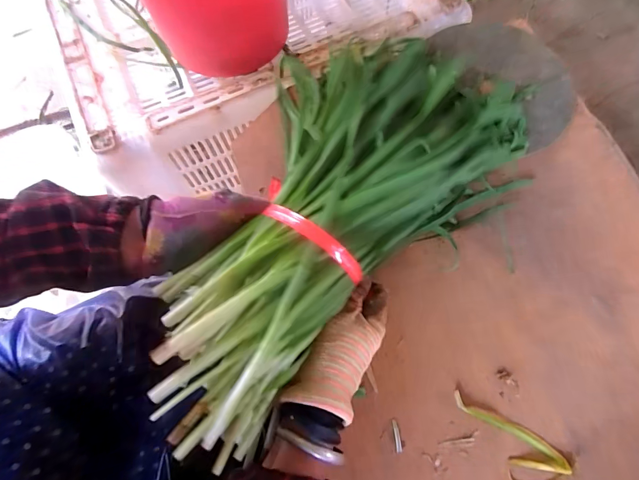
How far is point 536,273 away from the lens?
40.2 centimetres

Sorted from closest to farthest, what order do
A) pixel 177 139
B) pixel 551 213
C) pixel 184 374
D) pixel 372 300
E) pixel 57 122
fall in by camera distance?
pixel 184 374, pixel 372 300, pixel 551 213, pixel 177 139, pixel 57 122

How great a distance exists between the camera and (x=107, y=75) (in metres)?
0.518

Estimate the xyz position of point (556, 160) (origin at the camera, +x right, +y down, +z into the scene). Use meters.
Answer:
(0.283, -0.095, 0.438)

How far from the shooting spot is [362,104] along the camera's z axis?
1.150ft

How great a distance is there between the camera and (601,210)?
1.376 ft

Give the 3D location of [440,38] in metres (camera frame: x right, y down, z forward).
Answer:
(0.164, -0.273, 0.497)

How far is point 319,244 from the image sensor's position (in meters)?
0.265

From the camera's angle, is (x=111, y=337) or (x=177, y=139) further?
(x=177, y=139)

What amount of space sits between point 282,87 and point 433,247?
287 millimetres

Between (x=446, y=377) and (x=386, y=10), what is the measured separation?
51.9 centimetres

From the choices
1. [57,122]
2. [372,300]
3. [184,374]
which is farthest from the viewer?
[57,122]

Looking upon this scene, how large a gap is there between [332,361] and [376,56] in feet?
1.038

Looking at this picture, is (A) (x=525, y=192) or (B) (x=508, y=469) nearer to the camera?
(B) (x=508, y=469)

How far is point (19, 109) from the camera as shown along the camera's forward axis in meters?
0.953

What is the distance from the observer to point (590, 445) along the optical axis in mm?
347

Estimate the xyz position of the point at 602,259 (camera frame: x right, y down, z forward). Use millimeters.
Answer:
(311, 21, 402)

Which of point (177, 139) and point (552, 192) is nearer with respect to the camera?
point (552, 192)

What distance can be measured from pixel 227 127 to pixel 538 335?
453 millimetres

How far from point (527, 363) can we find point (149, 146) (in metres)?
0.520

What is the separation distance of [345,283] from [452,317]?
0.170 m

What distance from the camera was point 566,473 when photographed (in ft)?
1.105

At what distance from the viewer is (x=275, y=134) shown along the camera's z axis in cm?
46.4
